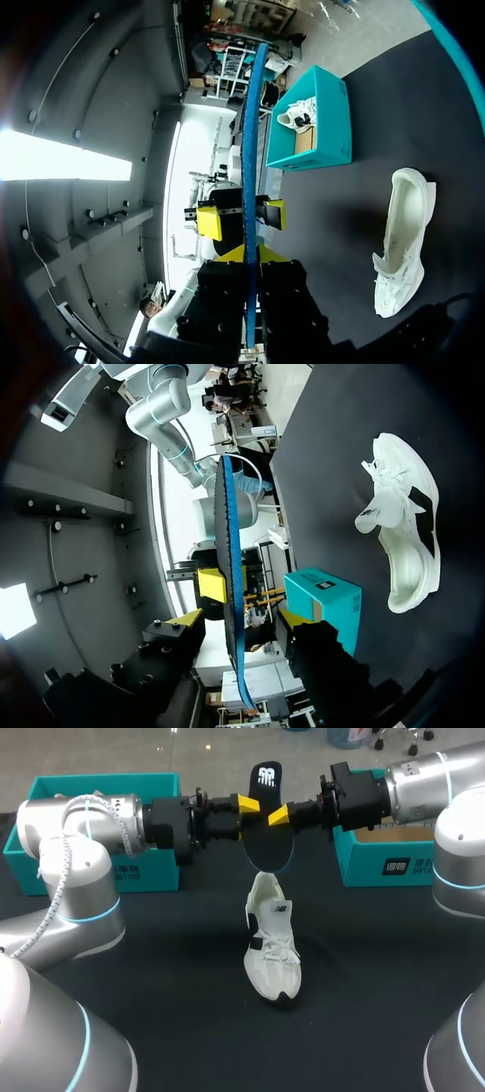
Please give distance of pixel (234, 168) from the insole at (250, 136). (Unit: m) 1.96m.
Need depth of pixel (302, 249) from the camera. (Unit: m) 0.58m.
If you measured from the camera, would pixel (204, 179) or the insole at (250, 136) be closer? The insole at (250, 136).
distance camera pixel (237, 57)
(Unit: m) 2.49m.
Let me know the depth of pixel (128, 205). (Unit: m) 3.10m.
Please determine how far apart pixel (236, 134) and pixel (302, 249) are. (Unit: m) 3.68m.
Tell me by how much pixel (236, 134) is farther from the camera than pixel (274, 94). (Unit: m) 2.46m.
